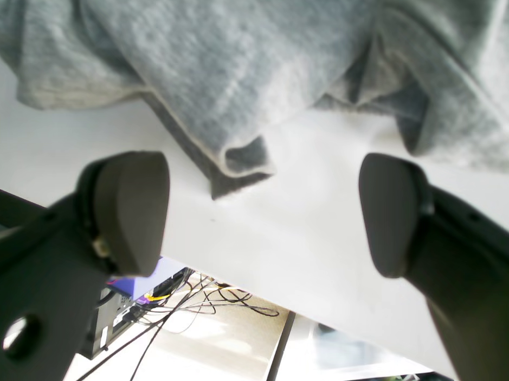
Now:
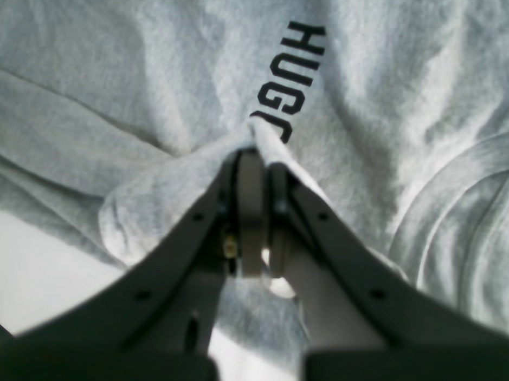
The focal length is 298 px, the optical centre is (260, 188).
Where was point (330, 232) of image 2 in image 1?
on the gripper
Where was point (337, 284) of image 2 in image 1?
on the gripper
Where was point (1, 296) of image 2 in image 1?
out of view
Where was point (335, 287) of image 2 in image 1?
on the gripper
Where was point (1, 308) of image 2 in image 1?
out of view
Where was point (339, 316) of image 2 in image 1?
on the gripper
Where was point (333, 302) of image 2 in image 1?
on the gripper
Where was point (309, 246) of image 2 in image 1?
on the gripper
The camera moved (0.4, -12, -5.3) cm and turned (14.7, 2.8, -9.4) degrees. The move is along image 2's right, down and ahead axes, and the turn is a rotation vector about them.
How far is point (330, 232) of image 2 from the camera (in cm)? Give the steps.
Match in image 1: it moves with the camera, so can't triangulate
Depth ~ 7.9 cm
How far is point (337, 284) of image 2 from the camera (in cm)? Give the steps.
Match in image 1: it moves with the camera, so can't triangulate
Depth ~ 6.4 cm
